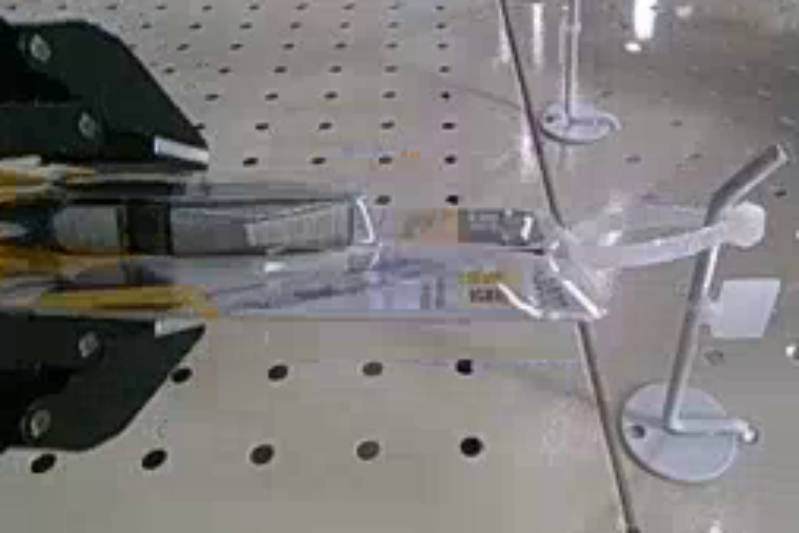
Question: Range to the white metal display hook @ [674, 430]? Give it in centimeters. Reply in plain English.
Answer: 19.6cm, roughly.

